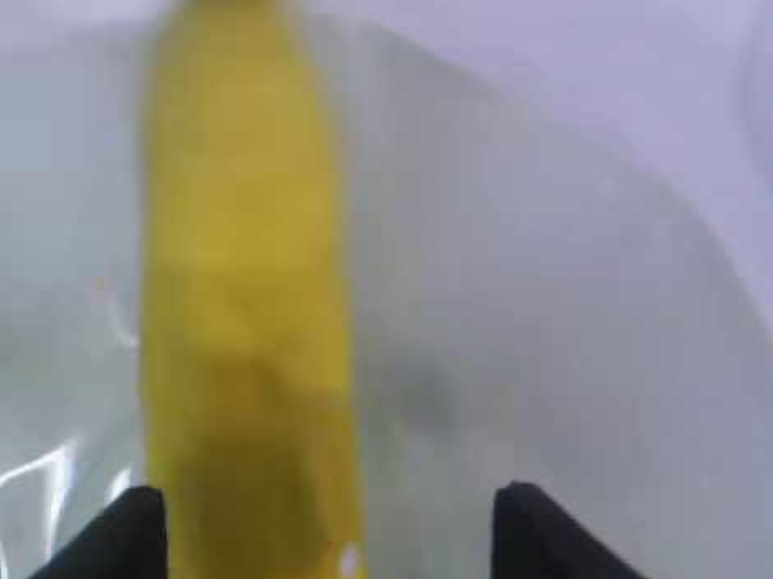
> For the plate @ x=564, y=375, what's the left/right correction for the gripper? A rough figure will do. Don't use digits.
right by two inches
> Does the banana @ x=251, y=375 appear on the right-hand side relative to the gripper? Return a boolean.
false
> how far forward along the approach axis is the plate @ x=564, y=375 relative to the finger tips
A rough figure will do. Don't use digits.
three inches
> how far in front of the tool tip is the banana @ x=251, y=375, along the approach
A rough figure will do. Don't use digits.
two inches
